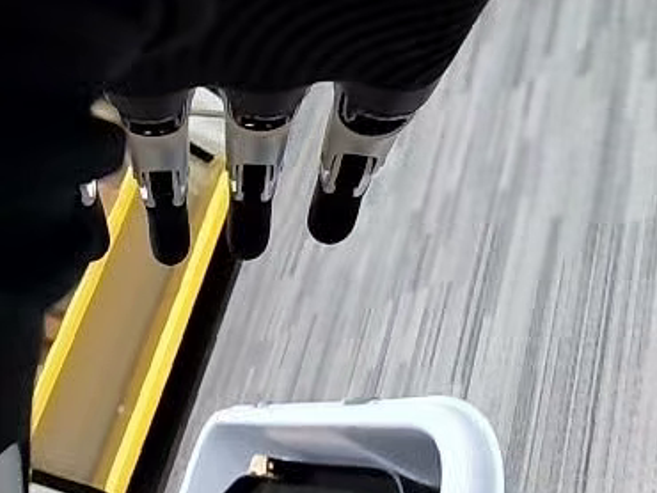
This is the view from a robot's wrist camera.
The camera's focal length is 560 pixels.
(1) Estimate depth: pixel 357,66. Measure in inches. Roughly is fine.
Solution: Approximately 4 inches.
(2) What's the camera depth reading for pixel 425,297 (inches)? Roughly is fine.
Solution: Depth: 39 inches.
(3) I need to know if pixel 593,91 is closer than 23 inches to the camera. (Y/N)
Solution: N.
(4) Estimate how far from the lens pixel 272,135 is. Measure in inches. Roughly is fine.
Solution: I'd say 6 inches.
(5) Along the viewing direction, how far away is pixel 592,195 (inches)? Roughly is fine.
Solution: 34 inches from the camera.
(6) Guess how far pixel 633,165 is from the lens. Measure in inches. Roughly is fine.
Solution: The camera is 33 inches from pixel 633,165.
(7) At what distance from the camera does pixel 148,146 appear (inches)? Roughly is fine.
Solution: It's about 6 inches away.
